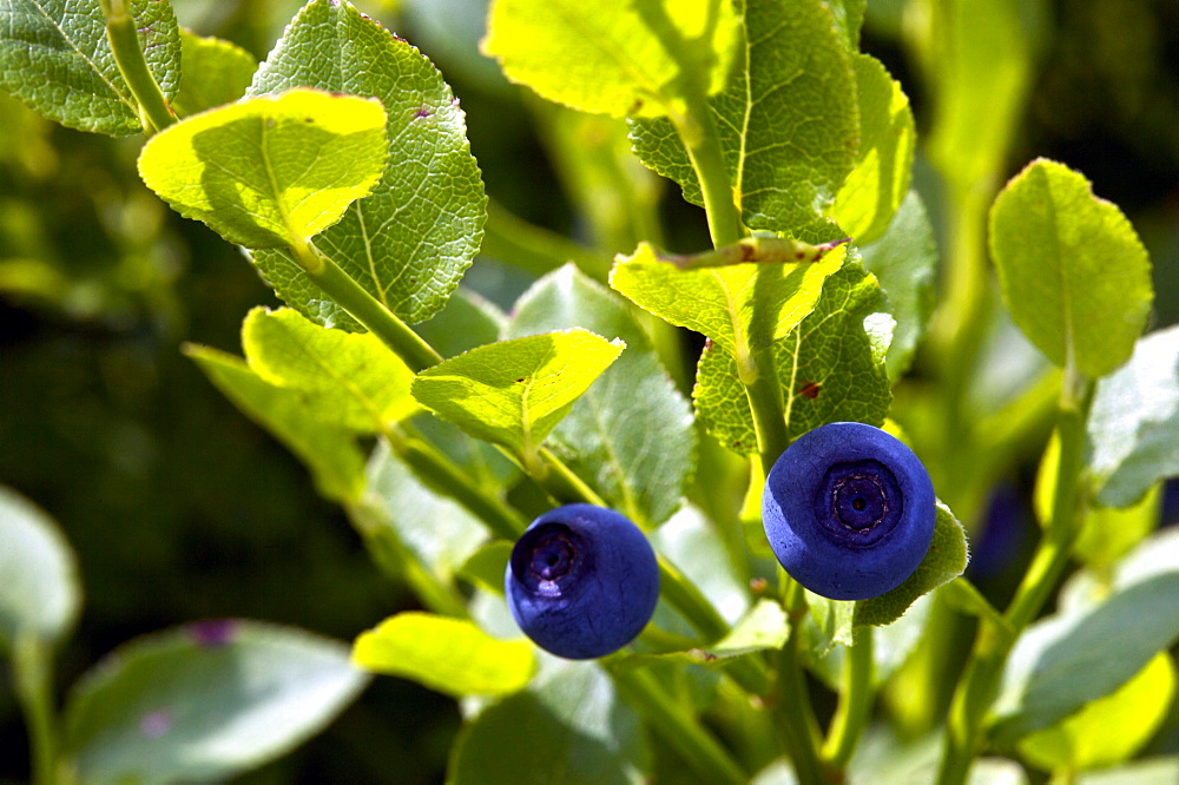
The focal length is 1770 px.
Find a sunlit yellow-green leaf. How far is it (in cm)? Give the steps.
Location: (269, 165)
Edge pixels: (146, 182), (384, 146)
Size in pixels = sqrt((384 - 146)**2 + (182 - 146)**2) = 241 px
Real size ~ 1.1 cm
Depth = focal length * real size / size in pixels = 1770 * 1.1 / 241 = 8.1 cm
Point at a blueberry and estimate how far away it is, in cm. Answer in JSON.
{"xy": [849, 512], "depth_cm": 8.0}
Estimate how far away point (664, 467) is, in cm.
10.1
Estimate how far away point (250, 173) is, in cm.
7.9
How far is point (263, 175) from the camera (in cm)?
7.9
